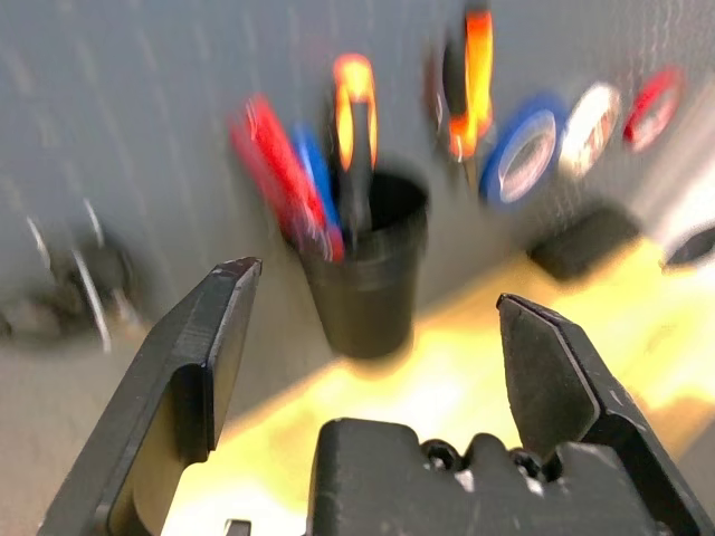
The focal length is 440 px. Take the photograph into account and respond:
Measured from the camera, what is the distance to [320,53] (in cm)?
24.3

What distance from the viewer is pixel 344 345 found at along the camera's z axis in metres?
0.293

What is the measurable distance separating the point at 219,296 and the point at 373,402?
16.97 inches

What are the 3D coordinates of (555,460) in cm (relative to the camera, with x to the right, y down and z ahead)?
(3.1, 2.9, 6.6)

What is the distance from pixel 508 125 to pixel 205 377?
15.37 inches

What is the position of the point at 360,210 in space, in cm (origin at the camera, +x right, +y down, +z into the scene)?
(0.4, -3.5, 25.2)

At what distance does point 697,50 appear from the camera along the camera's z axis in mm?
592

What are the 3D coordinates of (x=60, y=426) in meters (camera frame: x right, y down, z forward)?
(-0.198, 0.105, 0.298)

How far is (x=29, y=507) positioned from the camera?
1.082 ft

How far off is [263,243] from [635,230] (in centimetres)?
61.4

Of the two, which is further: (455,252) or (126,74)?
(455,252)

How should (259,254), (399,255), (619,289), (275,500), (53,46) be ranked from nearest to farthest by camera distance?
(53,46), (399,255), (259,254), (275,500), (619,289)

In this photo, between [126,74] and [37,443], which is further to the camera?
[37,443]

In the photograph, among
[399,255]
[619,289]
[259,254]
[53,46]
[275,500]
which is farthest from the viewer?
[619,289]

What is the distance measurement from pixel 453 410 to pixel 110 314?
1.244ft

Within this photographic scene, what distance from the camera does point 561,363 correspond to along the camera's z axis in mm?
94

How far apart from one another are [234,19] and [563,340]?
0.201 m

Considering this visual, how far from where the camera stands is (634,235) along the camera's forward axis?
0.664 metres

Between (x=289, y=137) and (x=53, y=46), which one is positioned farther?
(x=289, y=137)

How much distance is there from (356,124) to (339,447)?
203mm

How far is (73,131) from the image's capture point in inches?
7.66

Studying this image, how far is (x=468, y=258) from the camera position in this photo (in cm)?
54.4

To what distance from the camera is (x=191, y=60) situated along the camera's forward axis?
206mm
